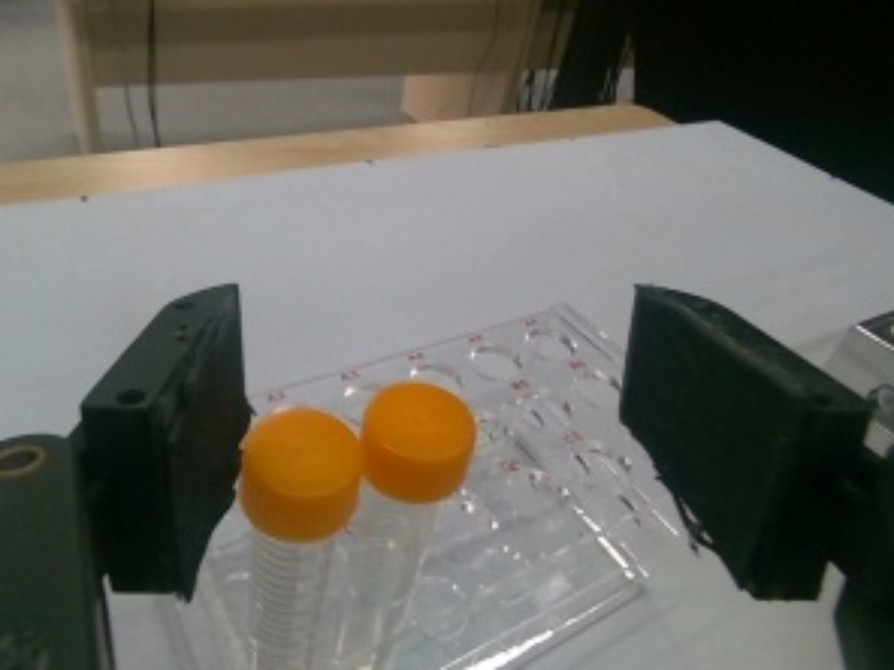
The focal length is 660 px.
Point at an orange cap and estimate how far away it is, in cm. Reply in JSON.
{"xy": [300, 475], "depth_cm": 10.6}
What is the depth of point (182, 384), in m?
0.078
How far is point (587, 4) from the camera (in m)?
1.471
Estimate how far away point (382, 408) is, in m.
0.119
